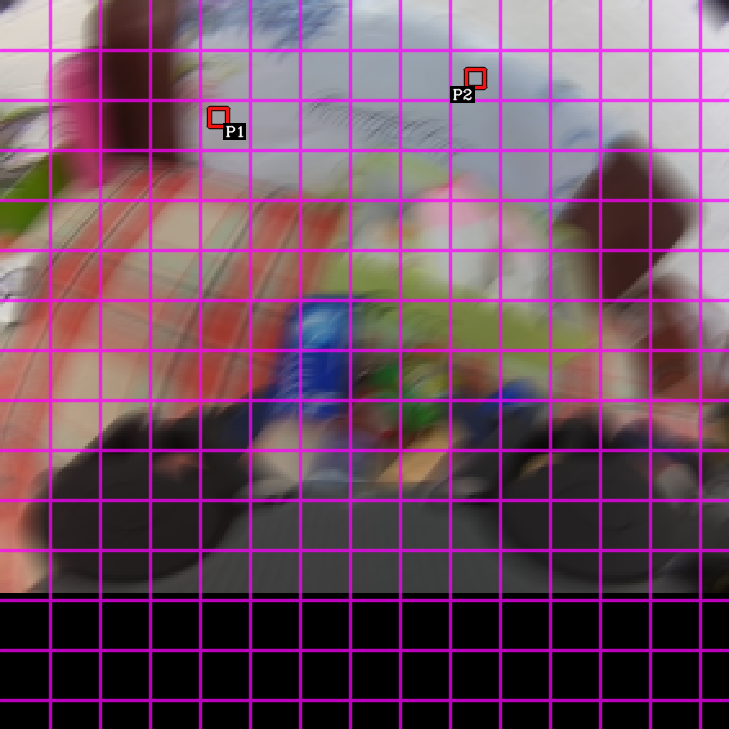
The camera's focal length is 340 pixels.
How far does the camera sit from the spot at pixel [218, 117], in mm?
326 millimeters
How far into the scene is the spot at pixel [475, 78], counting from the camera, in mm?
255 millimeters
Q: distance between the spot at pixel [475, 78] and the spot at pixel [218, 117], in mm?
284 millimeters
